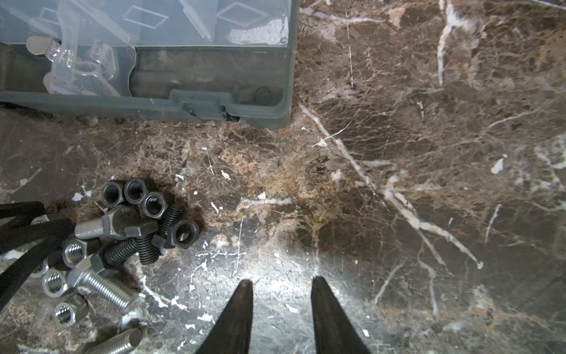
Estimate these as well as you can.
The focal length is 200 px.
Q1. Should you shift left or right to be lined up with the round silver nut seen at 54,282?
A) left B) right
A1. A

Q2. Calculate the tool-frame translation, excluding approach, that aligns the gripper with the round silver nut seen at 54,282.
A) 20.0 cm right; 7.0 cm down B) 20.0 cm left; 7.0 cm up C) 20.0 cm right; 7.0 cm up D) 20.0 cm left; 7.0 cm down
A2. D

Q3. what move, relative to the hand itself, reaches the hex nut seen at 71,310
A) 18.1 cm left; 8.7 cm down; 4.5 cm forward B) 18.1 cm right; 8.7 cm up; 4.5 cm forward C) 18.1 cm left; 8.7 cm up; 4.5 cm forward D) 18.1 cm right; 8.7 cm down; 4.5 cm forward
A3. A

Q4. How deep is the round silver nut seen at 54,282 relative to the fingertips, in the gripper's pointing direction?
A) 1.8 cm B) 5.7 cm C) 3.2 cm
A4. B

